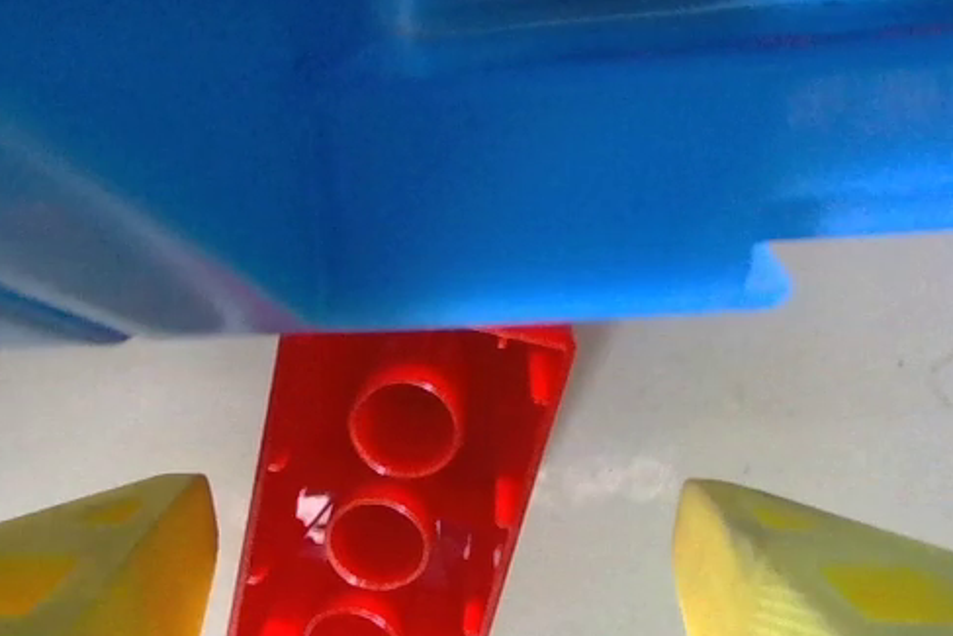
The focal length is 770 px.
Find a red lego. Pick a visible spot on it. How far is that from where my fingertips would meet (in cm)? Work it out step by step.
Where the fingertips would meet: pixel (447, 513), depth ~ 9.4 cm
Red lego: pixel (404, 443), depth ~ 8.8 cm
Forward = object depth - fingertip depth = 8.8 - 9.4 = -0.6 cm
Right of the fingertips ~ -0.5 cm
Down from the fingertips ~ -1.0 cm
Total distance = sqrt(forward**2 + right**2 + down**2) = sqrt((-0.6)**2 + (-0.5)**2 + (-1.0)**2) = 1.3 cm
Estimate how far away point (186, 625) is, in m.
0.086
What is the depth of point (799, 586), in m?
0.066
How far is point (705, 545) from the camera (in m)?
0.085
